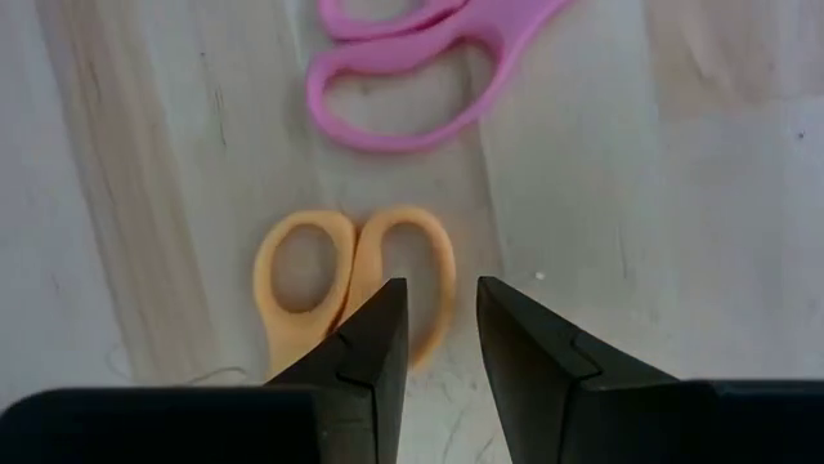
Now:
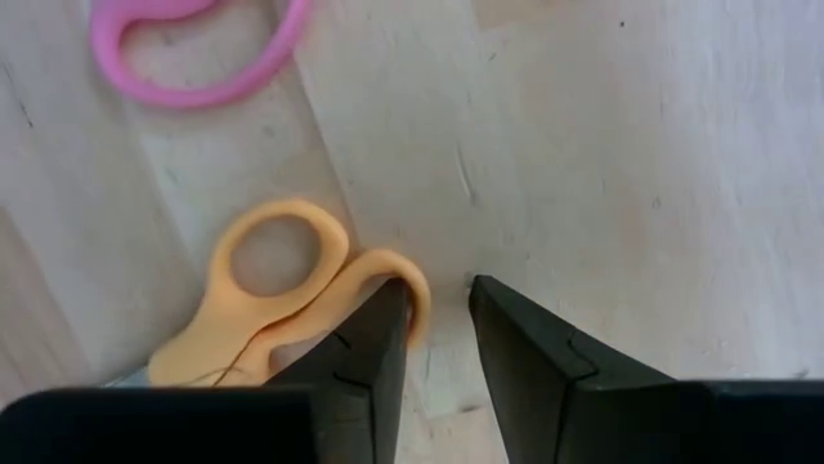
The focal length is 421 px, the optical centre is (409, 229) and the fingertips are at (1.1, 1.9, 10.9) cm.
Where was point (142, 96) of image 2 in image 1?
[331, 133]
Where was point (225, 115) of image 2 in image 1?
[404, 162]
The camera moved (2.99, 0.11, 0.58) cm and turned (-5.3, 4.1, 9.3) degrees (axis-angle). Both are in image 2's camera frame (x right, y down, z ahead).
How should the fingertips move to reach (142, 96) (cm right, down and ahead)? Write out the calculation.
Same point in image 1: (331, 133)
Lens distortion: small
With the camera's turn undone = (331, 133) rotated by (5.3, -4.1, -9.3) degrees = (279, 106)
Shift in x = 279 − 142 = 137 px
Pixels from centre = 279 − 409 = -130 px
Depth = (focal length × move right − pixels from centre × move ahead) ÷ shift = (421 × 2.99 − (-130) × 0.58) ÷ 137 = (1258.79 − (-75.4)) ÷ 137 = 1334.19 ÷ 137 = 9.7 cm
Right of the camera = (x − centre x) × depth ÷ focal length = (142 − 409) × 9.7 ÷ 421 = -6.2 cm
Down from the camera = (y − centre y) × depth ÷ focal length = (96 − 229) × 9.7 ÷ 421 = -3.1 cm
From the fingertips = (right, down, depth) − fingertips = (-6.2, -3.1, 9.7) − (1.1, 1.9, 10.9) = (-7.3, -5.0, -1.2) cm
Between the fingers? no
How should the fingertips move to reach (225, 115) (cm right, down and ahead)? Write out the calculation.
Same point in image 1: (404, 162)
Lens distortion: small
With the camera's turn undone = (404, 162) rotated by (5.3, -4.1, -9.3) degrees = (359, 125)
Shift in x = 359 − 225 = 134 px
Pixels from centre = 359 − 409 = -50 px
Depth = (focal length × move right − pixels from centre × move ahead) ÷ shift = (421 × 2.99 − (-50) × 0.58) ÷ 134 = (1258.79 − (-29)) ÷ 134 = 1287.79 ÷ 134 = 9.6 cm
Right of the camera = (x − centre x) × depth ÷ focal length = (225 − 409) × 9.6 ÷ 421 = -4.2 cm
Down from the camera = (y − centre y) × depth ÷ focal length = (115 − 229) × 9.6 ÷ 421 = -2.6 cm
From the fingertips = (right, down, depth) − fingertips = (-4.2, -2.6, 9.6) − (1.1, 1.9, 10.9) = (-5.3, -4.5, -1.3) cm
Between the fingers? no
